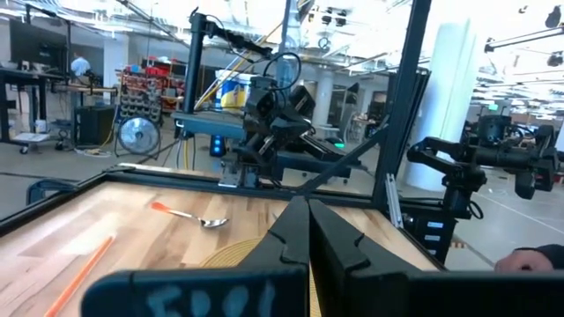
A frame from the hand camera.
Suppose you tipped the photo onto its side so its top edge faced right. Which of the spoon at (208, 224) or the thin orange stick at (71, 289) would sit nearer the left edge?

The thin orange stick.

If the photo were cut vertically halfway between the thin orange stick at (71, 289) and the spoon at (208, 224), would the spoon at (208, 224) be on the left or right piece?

Right.

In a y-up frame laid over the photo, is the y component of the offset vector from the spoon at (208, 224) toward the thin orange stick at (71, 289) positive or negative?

Negative.

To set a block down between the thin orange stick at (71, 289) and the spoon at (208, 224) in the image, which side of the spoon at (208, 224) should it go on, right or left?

Left.

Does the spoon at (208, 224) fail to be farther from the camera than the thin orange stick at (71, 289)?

No.

